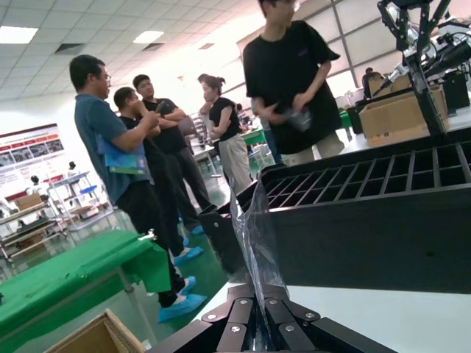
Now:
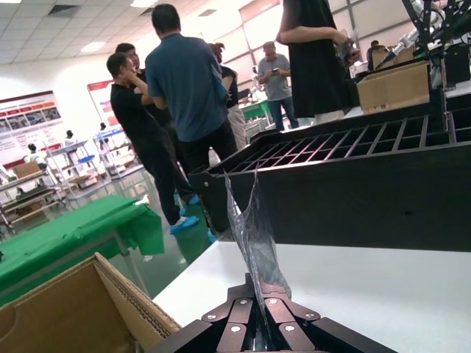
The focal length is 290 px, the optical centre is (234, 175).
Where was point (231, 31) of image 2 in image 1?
[230, 63]
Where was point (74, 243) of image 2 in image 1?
[78, 283]
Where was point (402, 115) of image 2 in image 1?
[409, 148]
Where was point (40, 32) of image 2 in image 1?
[47, 69]
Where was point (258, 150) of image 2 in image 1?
[266, 185]
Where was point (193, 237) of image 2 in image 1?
[198, 268]
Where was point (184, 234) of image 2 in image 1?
[188, 265]
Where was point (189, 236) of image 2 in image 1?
[193, 267]
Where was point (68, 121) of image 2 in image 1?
[71, 153]
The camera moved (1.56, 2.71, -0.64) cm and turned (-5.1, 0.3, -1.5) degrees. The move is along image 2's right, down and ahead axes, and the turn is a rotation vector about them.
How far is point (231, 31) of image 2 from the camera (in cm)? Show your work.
Match in image 1: (230, 63)
Lens distortion: small
Without the rotation = (230, 63) rotated by (5.1, -0.3, 1.5) degrees = (232, 32)
Shift in x = 232 − 231 = 1 px, too small to triangulate
Depth ≈ 751.8 cm
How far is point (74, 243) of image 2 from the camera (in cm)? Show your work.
Match in image 1: (78, 283)
Lens distortion: small
Without the rotation = (78, 283) rotated by (5.1, -0.3, 1.5) degrees = (78, 251)
Shift in y = 251 − 243 = 8 px, too small to triangulate
Depth ≈ 103.0 cm
